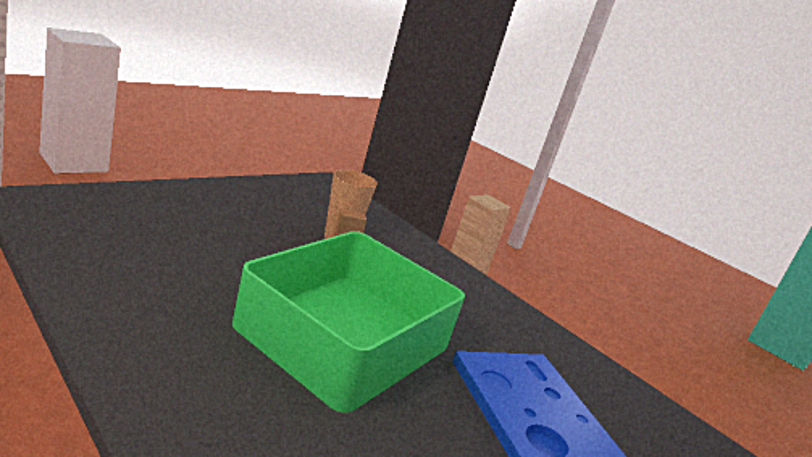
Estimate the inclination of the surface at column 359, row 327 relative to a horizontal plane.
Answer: 0°
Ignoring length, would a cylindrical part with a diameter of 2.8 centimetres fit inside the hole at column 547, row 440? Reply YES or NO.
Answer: YES
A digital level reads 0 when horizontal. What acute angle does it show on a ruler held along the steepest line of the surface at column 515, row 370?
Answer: 0°
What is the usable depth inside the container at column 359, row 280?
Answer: 8.8 centimetres
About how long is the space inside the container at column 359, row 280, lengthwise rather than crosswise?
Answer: 25.1 centimetres
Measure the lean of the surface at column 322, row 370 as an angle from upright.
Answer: 0°
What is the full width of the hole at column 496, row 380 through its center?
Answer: 4.3 centimetres
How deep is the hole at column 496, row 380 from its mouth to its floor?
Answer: 0.4 centimetres
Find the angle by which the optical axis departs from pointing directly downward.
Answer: 68°
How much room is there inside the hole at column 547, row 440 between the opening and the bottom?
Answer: 1.4 centimetres
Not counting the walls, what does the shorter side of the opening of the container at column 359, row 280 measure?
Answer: 21.4 centimetres
